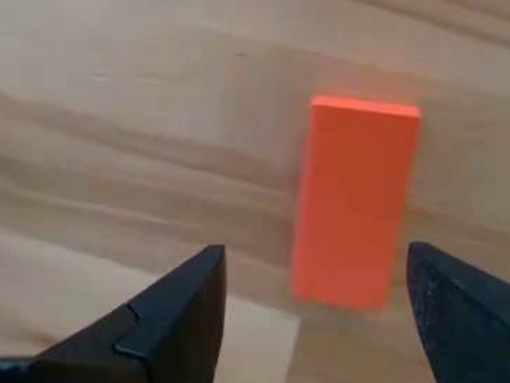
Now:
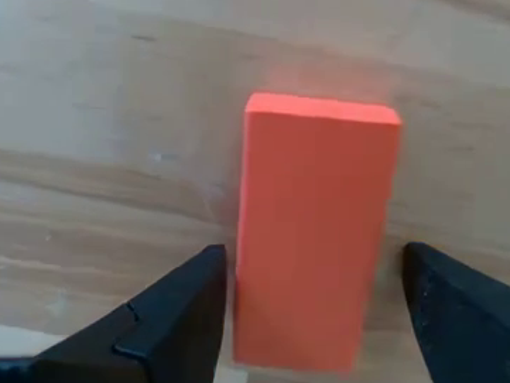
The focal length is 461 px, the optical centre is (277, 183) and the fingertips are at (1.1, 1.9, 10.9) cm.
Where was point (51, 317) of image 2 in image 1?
[158, 261]
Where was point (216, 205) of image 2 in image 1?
[286, 177]
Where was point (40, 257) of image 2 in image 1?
[154, 213]
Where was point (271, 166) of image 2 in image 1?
[327, 143]
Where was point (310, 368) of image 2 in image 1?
[350, 310]
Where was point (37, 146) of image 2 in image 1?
[160, 128]
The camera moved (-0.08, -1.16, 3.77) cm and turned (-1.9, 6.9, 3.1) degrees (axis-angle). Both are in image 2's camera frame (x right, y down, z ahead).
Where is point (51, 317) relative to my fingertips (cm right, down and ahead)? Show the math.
Match in image 1: (158, 261)
Lens distortion: small
Without the rotation = (158, 261) rotated by (1.9, -6.9, -3.1) degrees = (102, 256)
Parallax in y = 256 - 317 = -61 px
Pixels from centre = 256 - 183 = 73 px
Depth = (focal length * move down - pixels from centre * move ahead) / parallax = (461 * (-1.16) - 73 * 3.77) / (-61) = (-534.76 - 275.21) / (-61) = -809.97 / (-61) = 13.3 cm
Right of the camera = (x - centre x) * depth / focal length = (51 - 277) * 13.3 / 461 = -6.5 cm
Down from the camera = (y - centre y) * depth / focal length = (317 - 183) * 13.3 / 461 = 3.9 cm
From the fingertips = (right, down, depth) - fingertips = (-6.5, 3.9, 13.3) - (1.1, 1.9, 10.9) = (-7.6, 2.0, 2.4) cm
Between the fingers? no
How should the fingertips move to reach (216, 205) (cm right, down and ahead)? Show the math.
Match in image 1: (286, 177)
Lens distortion: small
Without the rotation = (286, 177) rotated by (1.9, -6.9, -3.1) degrees = (230, 163)
Parallax in y = 163 - 205 = -42 px
Pixels from centre = 163 - 183 = -20 px
Depth = (focal length * move down - pixels from centre * move ahead) / parallax = (461 * (-1.16) - (-20) * 3.77) / (-42) = (-534.76 - (-75.4)) / (-42) = -459.36 / (-42) = 10.9 cm
Right of the camera = (x - centre x) * depth / focal length = (216 - 277) * 10.9 / 461 = -1.4 cm
Down from the camera = (y - centre y) * depth / focal length = (205 - 183) * 10.9 / 461 = 0.5 cm
From the fingertips = (right, down, depth) - fingertips = (-1.4, 0.5, 10.9) - (1.1, 1.9, 10.9) = (-2.5, -1.4, 0.0) cm
Between the fingers? maybe
